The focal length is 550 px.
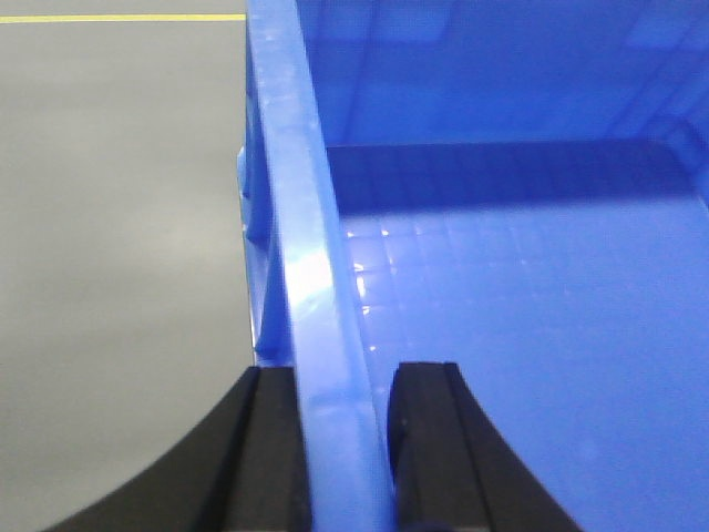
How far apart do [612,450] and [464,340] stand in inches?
3.53

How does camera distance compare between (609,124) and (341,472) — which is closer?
(341,472)

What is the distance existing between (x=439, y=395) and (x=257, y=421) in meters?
0.033

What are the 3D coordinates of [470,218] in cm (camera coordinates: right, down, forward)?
(7.9, -1.4, 33.4)

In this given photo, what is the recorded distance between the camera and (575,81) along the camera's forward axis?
0.354m

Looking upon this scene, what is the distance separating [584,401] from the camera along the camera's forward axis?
291 millimetres

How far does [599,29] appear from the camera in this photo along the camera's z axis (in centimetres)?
31.4

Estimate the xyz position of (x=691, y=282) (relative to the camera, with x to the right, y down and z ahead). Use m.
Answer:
(0.229, 0.026, 0.361)

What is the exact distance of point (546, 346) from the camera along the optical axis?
30.5 cm

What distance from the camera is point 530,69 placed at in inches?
13.49

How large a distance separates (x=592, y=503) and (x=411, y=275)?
14.2 cm

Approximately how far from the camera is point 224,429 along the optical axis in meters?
0.089

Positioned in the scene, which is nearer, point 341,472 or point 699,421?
point 341,472

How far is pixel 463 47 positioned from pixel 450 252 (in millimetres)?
124

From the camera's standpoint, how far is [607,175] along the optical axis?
1.189ft

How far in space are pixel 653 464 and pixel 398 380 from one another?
0.244m

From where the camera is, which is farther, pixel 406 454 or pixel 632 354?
pixel 632 354

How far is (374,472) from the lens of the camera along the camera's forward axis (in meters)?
0.100

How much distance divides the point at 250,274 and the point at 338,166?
13.7 centimetres

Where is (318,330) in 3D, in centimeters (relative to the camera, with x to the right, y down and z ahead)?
(-0.4, 1.6, 9.7)

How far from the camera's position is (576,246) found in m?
0.341
